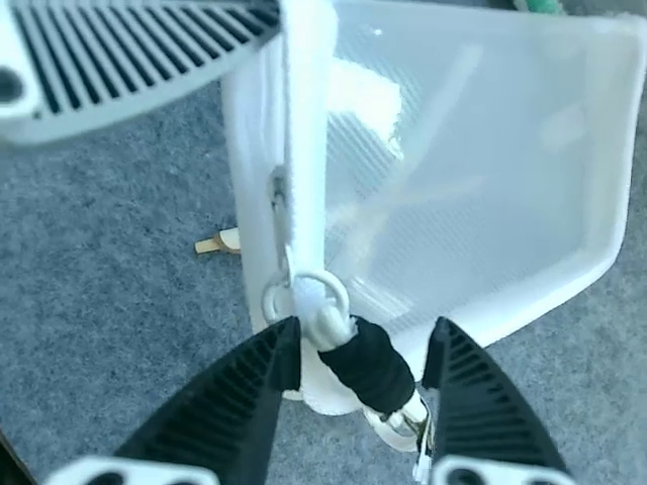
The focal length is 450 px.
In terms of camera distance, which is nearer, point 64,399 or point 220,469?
point 220,469

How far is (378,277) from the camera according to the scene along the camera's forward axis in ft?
0.713

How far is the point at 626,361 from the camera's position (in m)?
0.256

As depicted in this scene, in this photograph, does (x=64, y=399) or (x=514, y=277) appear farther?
(x=514, y=277)

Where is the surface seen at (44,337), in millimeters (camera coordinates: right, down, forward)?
(-129, 42, 203)

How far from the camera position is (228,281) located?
21.8 centimetres

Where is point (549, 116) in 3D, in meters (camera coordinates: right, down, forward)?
(0.112, -0.067, 0.242)

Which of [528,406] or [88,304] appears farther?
[88,304]

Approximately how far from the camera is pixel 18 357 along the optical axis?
7.87 inches

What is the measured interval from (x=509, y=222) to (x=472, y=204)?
0.080 ft

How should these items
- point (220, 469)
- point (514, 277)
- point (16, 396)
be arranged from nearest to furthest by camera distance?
point (220, 469) → point (16, 396) → point (514, 277)

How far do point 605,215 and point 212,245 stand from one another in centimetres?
21.2

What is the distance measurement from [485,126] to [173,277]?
0.169 meters

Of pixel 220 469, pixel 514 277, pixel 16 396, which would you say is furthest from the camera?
pixel 514 277

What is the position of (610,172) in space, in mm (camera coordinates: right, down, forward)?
(149, -39, 250)

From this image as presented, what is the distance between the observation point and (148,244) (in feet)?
0.696

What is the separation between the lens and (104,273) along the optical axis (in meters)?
0.208

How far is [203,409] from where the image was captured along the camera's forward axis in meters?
0.090

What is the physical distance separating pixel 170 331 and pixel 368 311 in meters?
0.093

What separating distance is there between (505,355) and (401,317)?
6.6 cm

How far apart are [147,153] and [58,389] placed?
113 mm

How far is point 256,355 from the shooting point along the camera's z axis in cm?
10.7

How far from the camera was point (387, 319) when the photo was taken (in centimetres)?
22.0
